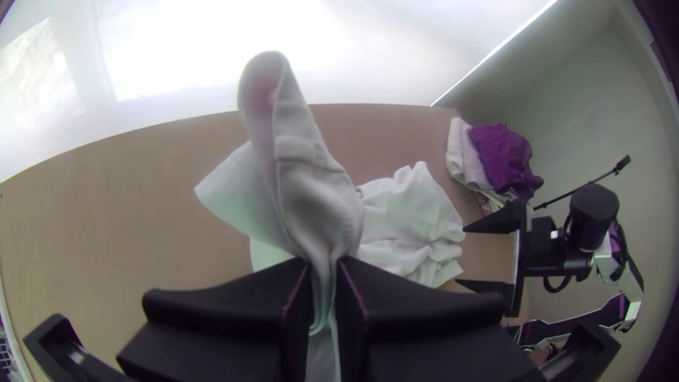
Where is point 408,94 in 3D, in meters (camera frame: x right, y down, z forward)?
(0.362, -0.426, 0.921)

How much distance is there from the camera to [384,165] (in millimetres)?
442

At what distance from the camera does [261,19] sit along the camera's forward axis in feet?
1.330

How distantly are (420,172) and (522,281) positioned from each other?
0.758ft

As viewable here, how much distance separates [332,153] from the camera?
400 millimetres

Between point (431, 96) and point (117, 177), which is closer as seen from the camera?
point (117, 177)

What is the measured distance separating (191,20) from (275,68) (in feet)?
1.383

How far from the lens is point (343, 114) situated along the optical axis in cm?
44.7

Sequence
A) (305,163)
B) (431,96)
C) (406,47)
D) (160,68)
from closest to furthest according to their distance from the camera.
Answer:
(305,163) → (160,68) → (406,47) → (431,96)

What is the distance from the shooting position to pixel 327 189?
0.368 feet

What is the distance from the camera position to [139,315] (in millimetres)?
205

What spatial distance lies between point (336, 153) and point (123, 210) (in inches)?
13.30

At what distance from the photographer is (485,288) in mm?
245

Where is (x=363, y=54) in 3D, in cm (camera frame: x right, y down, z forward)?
(12.1, -41.5, 62.3)

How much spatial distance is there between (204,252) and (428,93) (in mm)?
1057

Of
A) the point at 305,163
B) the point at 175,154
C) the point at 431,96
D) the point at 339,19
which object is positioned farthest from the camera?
the point at 431,96

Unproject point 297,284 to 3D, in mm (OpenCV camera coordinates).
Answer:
(-7, 26, 67)

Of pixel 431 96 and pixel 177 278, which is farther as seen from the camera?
pixel 431 96

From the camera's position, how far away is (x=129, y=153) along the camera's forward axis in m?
0.261

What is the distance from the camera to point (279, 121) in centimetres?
10.7

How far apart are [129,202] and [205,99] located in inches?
16.50

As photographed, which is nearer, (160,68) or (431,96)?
(160,68)

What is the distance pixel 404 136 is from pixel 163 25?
556mm
